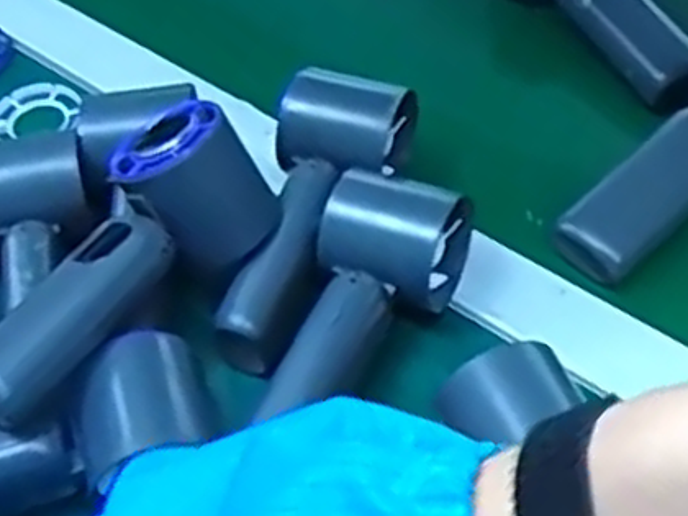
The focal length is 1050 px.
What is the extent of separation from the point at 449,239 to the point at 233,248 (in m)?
0.100

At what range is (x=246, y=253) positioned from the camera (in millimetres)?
440

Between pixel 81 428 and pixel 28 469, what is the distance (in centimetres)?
2.4

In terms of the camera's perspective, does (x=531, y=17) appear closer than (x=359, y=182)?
No

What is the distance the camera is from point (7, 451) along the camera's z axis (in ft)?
1.270

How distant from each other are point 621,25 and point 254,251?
0.817 feet

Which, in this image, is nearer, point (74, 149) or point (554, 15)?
point (74, 149)

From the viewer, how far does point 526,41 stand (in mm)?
640

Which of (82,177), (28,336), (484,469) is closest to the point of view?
(484,469)

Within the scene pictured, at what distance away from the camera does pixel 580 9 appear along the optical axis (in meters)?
0.566

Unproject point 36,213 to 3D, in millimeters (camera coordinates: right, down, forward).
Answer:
(-141, -20, 478)

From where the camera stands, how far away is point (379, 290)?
437 millimetres

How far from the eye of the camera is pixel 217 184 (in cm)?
42.5

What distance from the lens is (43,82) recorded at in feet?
1.854

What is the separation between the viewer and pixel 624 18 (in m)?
0.559

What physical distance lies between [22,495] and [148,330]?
7.9 cm

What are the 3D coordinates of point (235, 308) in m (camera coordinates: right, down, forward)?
(-0.045, 0.021, 0.432)

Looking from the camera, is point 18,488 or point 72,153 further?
point 72,153

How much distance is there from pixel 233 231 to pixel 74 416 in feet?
0.322

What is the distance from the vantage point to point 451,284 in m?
0.473

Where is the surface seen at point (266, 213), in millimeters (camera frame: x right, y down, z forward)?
(-33, -19, 441)

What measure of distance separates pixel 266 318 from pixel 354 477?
202mm

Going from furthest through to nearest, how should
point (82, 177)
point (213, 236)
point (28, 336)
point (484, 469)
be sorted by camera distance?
point (82, 177) → point (213, 236) → point (28, 336) → point (484, 469)
